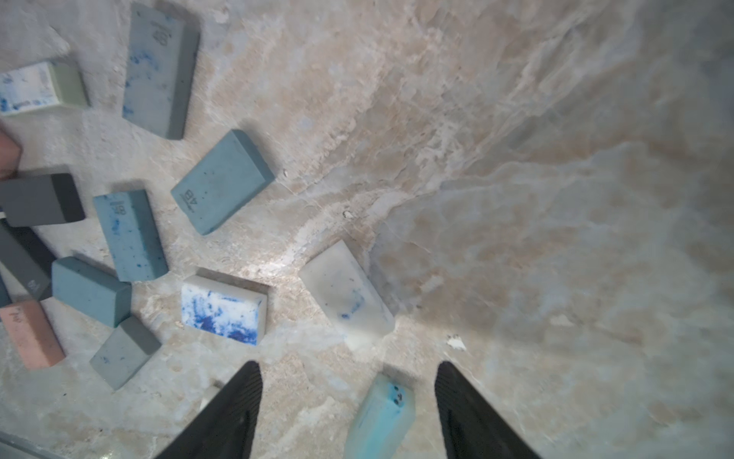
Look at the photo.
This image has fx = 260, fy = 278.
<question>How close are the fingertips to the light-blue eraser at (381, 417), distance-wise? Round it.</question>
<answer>Distance is 0.04 m.</answer>
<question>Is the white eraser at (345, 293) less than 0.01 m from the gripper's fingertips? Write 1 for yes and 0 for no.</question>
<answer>0</answer>
